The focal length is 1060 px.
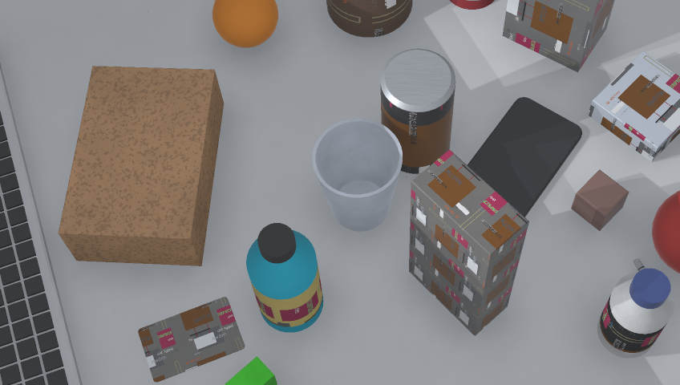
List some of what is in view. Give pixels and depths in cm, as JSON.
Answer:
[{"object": "card", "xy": [191, 339], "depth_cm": 95.7}, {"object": "can", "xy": [418, 106], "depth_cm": 91.6}, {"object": "box", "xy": [463, 241], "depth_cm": 81.3}, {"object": "block", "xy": [599, 200], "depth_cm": 96.4}]

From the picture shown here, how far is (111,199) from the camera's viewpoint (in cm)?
95.6

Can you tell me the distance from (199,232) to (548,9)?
15.42 inches

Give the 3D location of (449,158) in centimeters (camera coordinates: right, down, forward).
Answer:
(8.5, -2.6, 82.6)

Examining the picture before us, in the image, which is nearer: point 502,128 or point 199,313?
point 199,313

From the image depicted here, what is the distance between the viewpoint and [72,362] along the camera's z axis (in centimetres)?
93.9

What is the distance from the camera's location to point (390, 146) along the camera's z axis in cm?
94.8

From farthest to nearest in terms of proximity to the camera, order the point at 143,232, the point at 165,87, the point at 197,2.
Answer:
the point at 197,2 > the point at 165,87 > the point at 143,232

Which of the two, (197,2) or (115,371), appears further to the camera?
(197,2)

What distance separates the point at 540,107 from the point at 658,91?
4.42 inches

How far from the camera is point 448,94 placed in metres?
0.922

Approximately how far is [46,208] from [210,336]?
21.3cm

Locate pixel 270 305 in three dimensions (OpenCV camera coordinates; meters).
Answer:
(-0.059, 0.097, 0.904)

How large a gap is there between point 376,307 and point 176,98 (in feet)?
0.893

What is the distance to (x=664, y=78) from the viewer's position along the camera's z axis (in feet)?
3.370

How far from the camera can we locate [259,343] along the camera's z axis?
953 millimetres

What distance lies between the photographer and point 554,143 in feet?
3.354

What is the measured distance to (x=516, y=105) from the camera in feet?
3.425
